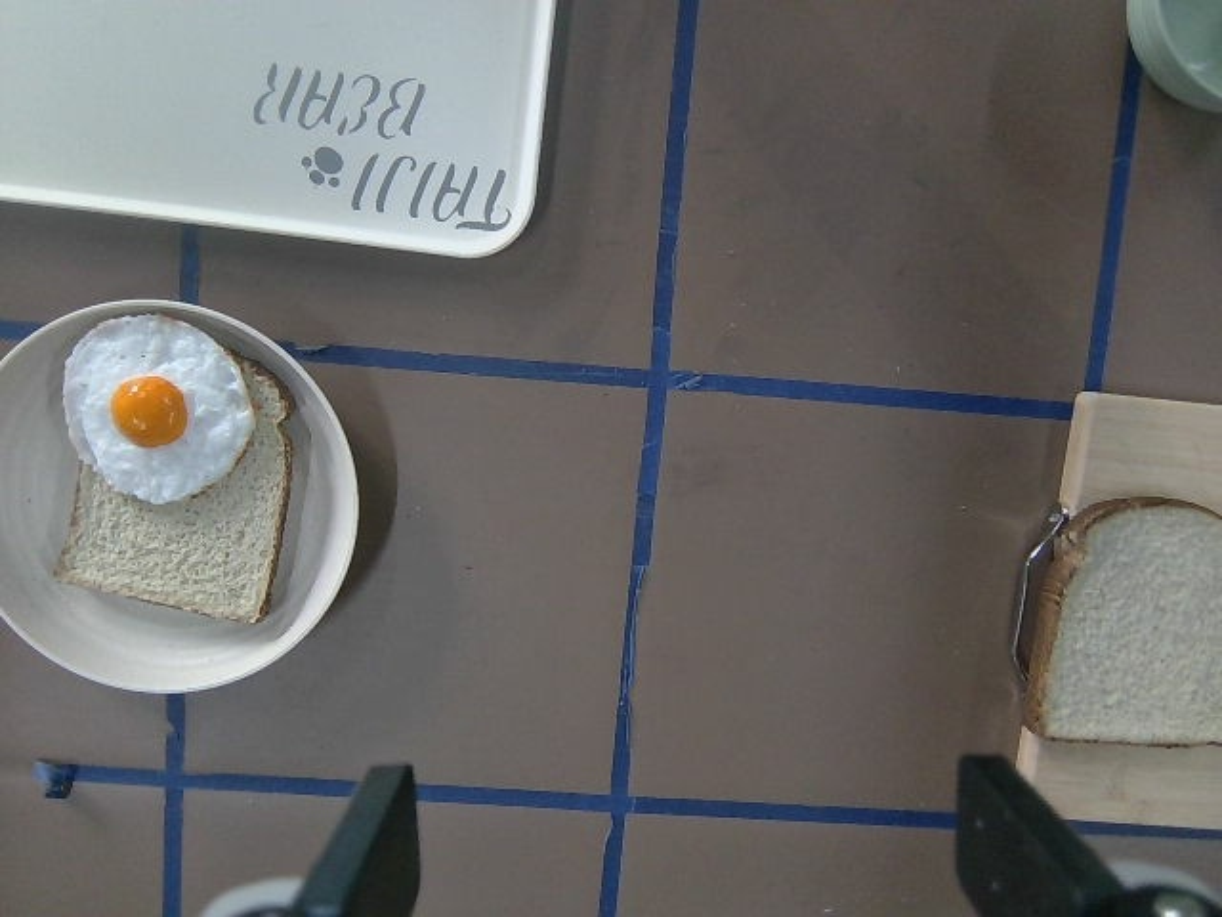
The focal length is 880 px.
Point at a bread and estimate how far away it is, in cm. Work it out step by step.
Location: (1127, 650)
Edge pixels: (1123, 499), (1123, 742)
Apparent span = 742 − 499 = 243 px
Actual span ≈ 13.2 cm
Distance = focal length × actual span / apparent span = 880 × 13.2 / 243 = 47.8 cm
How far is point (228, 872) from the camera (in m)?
0.49
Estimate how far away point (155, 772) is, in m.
0.48
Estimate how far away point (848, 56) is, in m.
0.46
